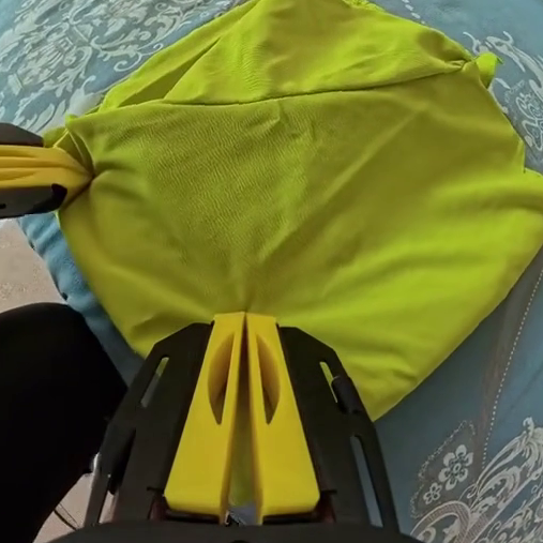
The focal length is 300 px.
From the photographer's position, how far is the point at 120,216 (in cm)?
23.3

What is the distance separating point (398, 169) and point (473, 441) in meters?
0.302

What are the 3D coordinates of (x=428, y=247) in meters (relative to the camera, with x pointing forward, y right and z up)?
(0.260, 0.145, 0.026)

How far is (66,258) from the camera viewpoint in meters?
0.258

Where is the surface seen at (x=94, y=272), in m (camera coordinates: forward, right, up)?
(0.228, -0.149, 0.004)

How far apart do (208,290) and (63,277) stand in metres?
0.160

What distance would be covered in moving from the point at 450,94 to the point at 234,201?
26.8 centimetres

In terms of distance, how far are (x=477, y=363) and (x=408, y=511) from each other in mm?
179

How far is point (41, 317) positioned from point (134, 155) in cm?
17.3

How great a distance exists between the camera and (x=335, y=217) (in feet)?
0.830

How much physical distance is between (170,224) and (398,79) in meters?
0.253

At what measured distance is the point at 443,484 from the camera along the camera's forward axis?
0.823 feet

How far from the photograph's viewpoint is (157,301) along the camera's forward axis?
230 millimetres

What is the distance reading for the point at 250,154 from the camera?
9.49 inches

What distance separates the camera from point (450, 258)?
0.253 meters

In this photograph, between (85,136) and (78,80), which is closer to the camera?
(85,136)

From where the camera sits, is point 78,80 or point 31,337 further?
point 78,80

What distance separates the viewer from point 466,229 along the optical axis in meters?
0.266

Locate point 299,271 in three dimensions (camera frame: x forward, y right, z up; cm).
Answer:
(24.8, 2.3, 0.0)

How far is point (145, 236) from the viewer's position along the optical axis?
9.19 inches
